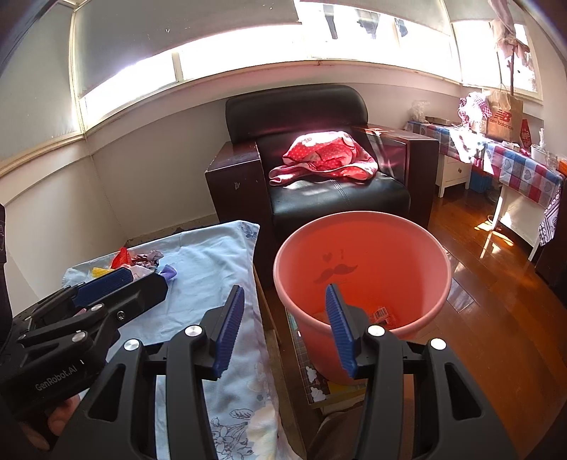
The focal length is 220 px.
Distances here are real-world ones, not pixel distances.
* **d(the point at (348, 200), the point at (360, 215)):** 44.3 cm
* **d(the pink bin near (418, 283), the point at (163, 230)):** 159.3 cm
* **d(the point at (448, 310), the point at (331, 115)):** 110.8 cm
